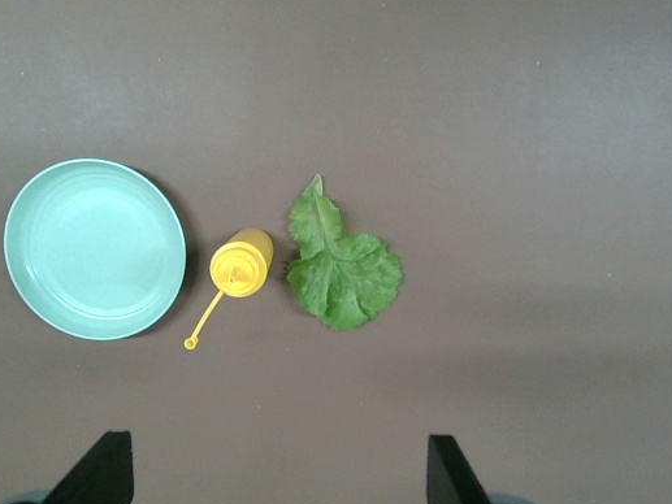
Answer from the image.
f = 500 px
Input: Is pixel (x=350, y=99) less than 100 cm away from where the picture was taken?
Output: Yes.
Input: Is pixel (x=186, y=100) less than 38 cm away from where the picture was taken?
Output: No.
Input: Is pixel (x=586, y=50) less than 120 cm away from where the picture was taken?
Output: Yes.
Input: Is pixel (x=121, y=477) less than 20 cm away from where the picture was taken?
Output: Yes.
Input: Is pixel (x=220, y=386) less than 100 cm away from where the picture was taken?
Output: Yes.
